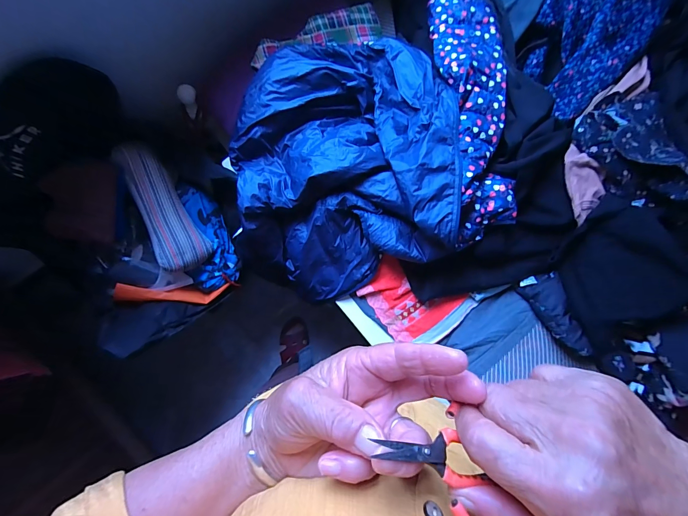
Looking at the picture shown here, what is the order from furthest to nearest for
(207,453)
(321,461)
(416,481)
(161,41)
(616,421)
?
(161,41), (207,453), (416,481), (321,461), (616,421)

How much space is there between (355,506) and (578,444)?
0.118m

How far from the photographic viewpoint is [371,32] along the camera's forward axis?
0.725 metres

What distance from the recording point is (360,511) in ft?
0.593

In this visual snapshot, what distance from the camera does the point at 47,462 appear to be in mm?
695

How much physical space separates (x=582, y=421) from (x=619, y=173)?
72.4 centimetres

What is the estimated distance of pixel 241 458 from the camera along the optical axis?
0.743 ft

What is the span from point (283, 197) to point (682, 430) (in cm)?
116.1

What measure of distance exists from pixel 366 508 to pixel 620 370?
79.3 cm

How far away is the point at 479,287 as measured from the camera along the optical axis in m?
0.737

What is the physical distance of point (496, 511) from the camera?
0.162 metres

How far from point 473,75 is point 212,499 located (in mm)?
735

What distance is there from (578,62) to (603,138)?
0.186 metres

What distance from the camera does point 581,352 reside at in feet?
2.222

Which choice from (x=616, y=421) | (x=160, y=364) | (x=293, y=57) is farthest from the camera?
(x=160, y=364)

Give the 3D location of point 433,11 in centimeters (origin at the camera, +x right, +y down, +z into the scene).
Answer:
(18.4, -50.6, 67.5)

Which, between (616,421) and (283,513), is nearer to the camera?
(616,421)

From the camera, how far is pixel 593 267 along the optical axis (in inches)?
26.06

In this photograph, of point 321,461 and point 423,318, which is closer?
point 321,461

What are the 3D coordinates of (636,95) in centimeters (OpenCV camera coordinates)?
(63.8, -35.6, 71.8)

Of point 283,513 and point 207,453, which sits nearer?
point 283,513

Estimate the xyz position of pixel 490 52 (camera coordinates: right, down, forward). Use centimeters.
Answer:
(28.9, -40.7, 65.2)

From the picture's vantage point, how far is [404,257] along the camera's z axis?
0.648 metres
